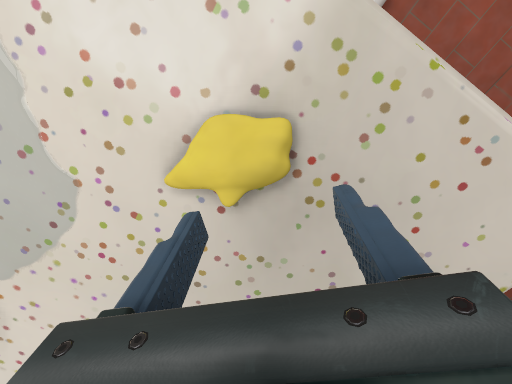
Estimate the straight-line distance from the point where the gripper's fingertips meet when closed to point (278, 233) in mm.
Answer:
114

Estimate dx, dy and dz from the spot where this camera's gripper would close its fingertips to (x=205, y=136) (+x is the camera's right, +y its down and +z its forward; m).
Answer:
(-0.048, -0.058, 0.055)

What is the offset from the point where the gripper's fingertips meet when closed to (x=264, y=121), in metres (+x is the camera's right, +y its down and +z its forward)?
(0.000, -0.069, 0.051)

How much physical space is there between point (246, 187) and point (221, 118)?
60 millimetres

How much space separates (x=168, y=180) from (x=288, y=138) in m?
0.114

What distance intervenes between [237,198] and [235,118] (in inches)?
2.67

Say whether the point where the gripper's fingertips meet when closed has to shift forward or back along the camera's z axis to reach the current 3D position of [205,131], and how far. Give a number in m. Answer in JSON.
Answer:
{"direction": "forward", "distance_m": 0.055}

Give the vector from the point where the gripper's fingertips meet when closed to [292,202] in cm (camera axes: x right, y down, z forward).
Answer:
(2.9, -0.3, 9.3)

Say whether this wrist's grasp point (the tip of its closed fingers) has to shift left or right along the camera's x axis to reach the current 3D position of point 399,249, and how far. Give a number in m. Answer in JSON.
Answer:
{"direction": "right", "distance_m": 0.042}

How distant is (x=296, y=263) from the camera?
0.903ft

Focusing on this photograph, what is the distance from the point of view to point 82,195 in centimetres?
25.4

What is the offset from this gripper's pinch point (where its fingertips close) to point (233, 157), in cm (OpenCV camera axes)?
(-2.5, -4.1, 5.3)

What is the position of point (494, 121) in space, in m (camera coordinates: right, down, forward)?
(0.194, -0.057, 0.206)

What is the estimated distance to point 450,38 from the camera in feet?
2.994

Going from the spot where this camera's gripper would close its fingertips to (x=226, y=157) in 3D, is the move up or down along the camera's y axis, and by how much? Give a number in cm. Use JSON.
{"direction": "up", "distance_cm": 4.1}

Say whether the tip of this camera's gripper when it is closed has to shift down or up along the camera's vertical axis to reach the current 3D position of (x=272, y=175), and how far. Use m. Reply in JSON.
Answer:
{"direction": "up", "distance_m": 0.026}

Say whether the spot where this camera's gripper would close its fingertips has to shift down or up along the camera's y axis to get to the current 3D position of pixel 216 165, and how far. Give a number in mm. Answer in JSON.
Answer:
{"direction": "up", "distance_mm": 35}

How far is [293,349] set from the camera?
50mm

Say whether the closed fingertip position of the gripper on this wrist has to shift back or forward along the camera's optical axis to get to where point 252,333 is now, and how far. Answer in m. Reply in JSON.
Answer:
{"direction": "back", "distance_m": 0.097}

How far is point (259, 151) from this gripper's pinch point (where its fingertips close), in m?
0.067
